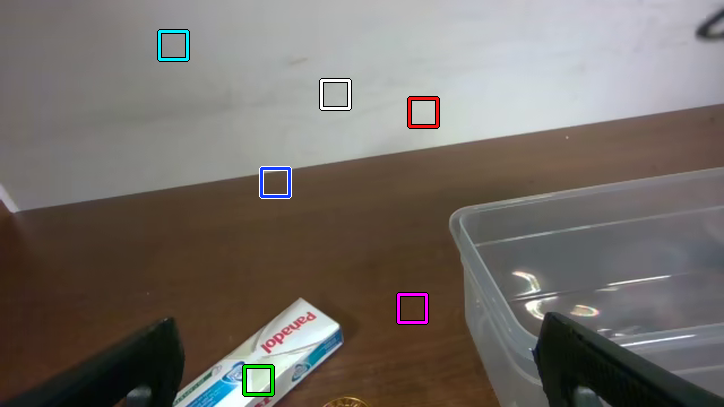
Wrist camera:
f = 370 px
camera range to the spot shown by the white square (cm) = 57
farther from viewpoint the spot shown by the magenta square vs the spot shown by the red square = spot shown by the red square
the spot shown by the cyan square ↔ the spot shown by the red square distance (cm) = 38
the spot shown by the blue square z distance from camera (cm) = 58
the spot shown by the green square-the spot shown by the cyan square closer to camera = spot shown by the green square
